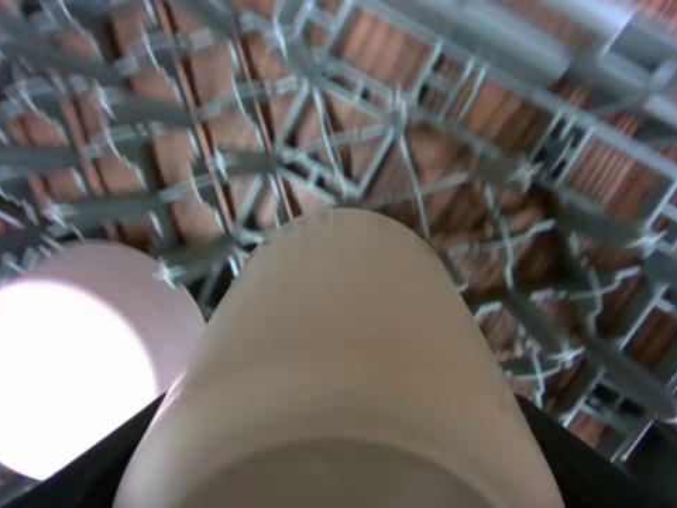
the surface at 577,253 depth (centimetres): 25.9
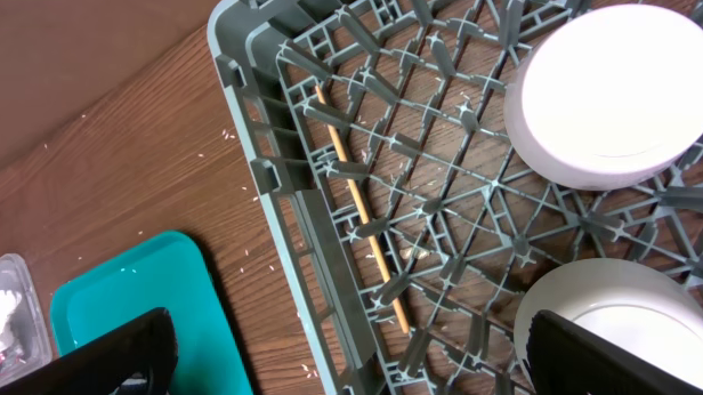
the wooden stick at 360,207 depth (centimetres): 33.6
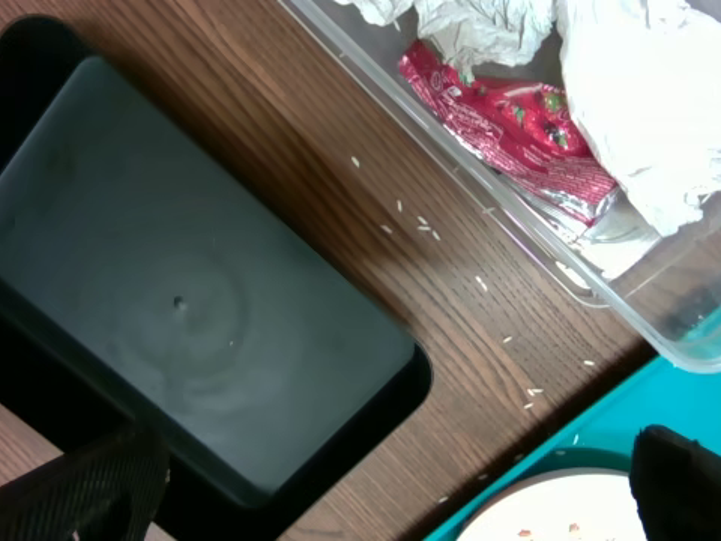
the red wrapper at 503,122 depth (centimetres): 23.1
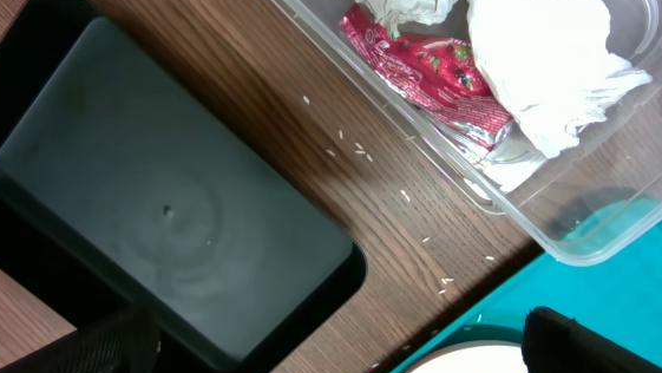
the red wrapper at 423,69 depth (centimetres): 23.4
